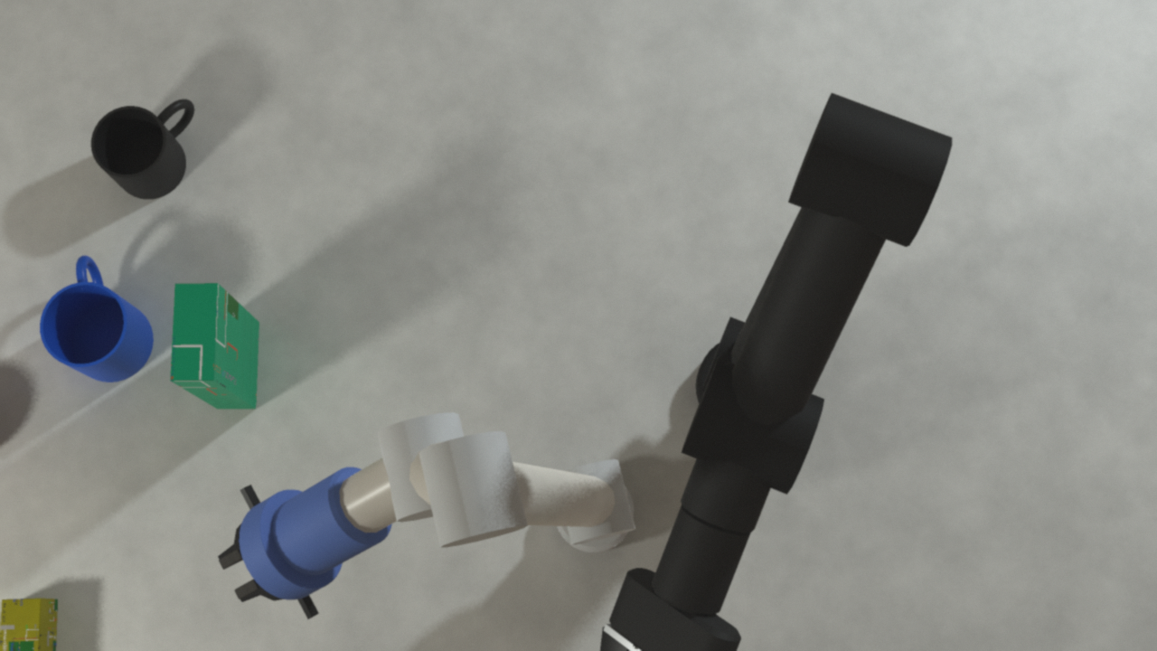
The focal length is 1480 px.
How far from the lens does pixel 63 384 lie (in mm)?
1487

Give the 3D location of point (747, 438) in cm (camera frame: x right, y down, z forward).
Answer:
(11.6, 7.7, 100.7)

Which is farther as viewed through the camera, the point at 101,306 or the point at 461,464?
the point at 101,306

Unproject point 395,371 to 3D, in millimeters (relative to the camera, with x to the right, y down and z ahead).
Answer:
(-185, 46, 1489)

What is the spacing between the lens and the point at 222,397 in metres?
1.41

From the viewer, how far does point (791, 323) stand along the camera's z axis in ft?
3.15

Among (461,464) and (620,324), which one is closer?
(461,464)

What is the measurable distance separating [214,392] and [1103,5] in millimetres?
1000

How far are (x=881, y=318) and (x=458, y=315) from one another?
430 mm

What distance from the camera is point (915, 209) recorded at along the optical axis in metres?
0.89

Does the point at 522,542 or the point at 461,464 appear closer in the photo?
the point at 461,464

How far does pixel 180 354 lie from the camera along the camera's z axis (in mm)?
1314

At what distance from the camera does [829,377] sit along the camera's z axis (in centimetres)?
148.7

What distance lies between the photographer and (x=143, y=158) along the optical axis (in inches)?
60.24

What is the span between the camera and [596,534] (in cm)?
129.4

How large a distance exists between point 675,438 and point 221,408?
17.92 inches

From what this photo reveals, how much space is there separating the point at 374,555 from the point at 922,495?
21.44 inches
